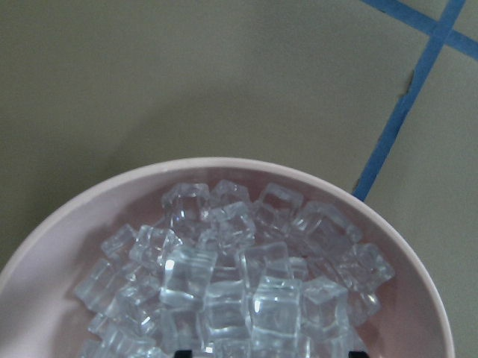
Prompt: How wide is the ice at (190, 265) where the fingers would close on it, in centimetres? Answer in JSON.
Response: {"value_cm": 2.3}

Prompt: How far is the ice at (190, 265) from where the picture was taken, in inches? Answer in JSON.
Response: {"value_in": 6.7}

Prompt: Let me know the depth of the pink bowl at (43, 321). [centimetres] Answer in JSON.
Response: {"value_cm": 17.6}

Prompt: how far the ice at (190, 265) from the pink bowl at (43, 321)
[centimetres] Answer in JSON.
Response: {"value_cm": 8.1}

